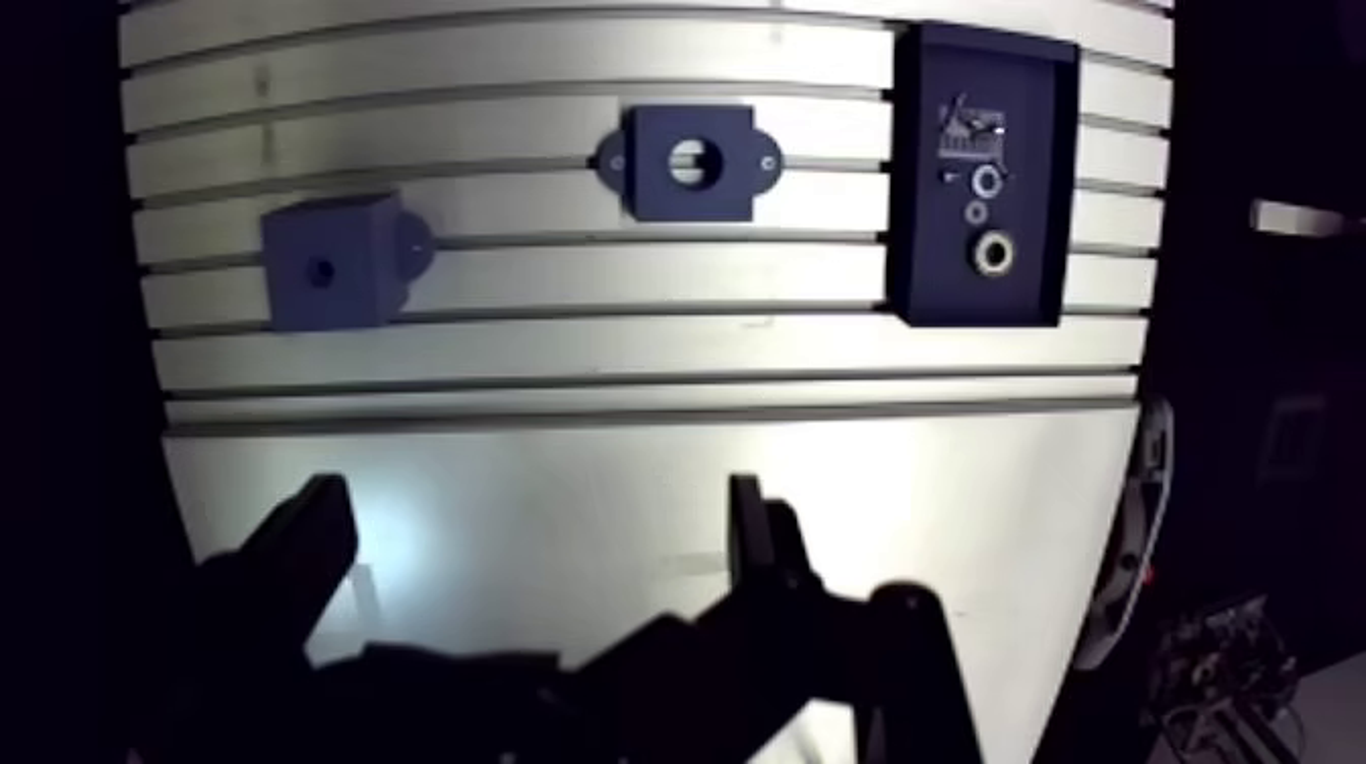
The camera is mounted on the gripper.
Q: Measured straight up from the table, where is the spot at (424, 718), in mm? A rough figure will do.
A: 438 millimeters.
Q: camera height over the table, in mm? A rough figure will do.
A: 512 millimeters.
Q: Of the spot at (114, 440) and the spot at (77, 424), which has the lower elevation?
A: The spot at (114, 440).
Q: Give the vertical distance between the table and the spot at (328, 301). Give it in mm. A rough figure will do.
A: 69 millimeters.
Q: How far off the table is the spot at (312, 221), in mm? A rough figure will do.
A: 70 millimeters.
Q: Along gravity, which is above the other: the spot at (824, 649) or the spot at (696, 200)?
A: The spot at (824, 649).
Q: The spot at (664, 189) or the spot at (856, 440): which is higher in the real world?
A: The spot at (664, 189).
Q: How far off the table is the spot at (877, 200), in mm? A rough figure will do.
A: 0 millimeters.
